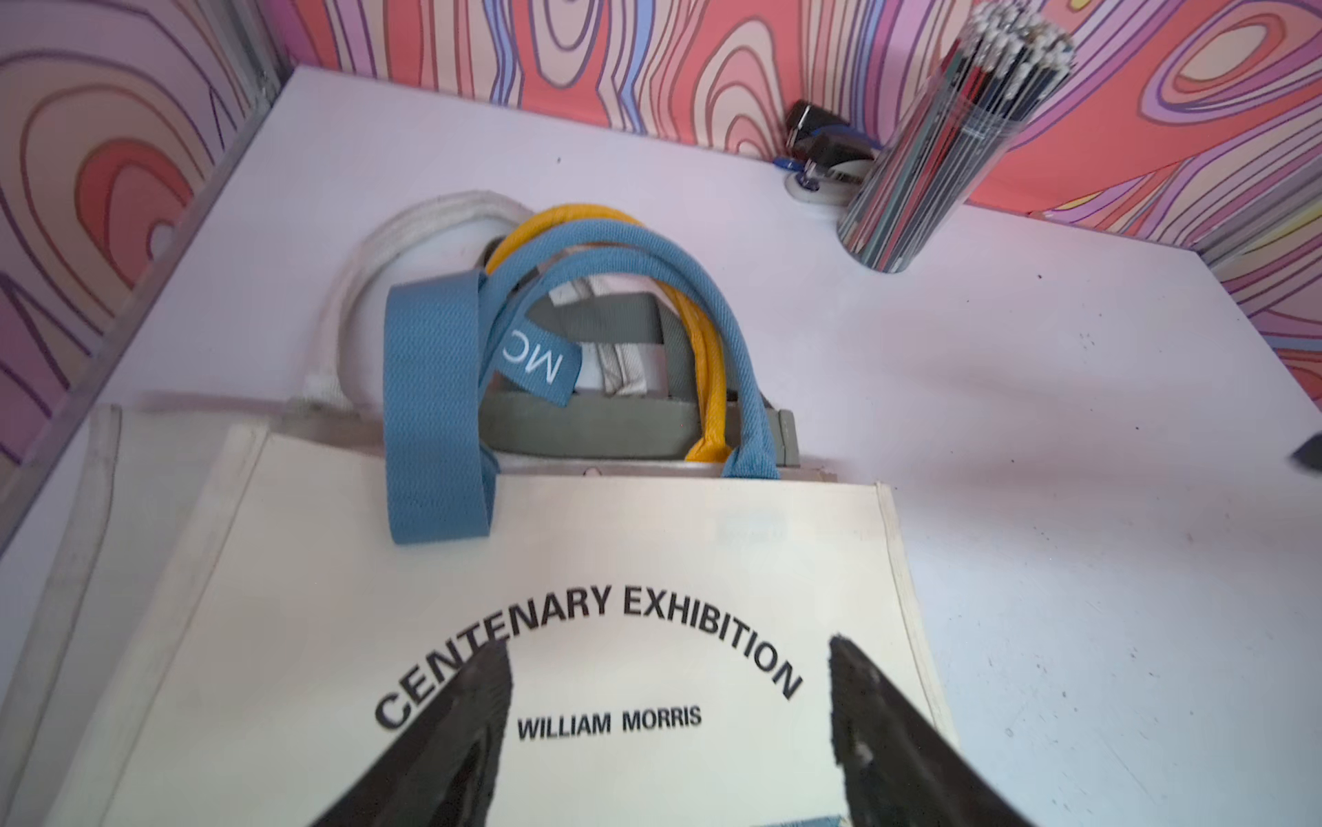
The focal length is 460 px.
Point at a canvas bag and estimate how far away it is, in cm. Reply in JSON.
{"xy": [668, 598], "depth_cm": 22.9}
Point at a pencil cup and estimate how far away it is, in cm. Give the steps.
Position in the image: (957, 136)
Opposite edges: (890, 151), (957, 203)
Apparent size = sqrt((957 - 890)^2 + (203 - 151)^2) = 85 px
Physical size ≈ 7.3 cm
Depth = focal length * physical size / apparent size = 460 * 7.3 / 85 = 39.5 cm
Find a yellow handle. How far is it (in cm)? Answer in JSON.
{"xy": [709, 449], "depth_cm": 27.8}
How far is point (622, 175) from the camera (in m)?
0.448
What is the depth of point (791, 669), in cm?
22.7
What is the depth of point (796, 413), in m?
0.361
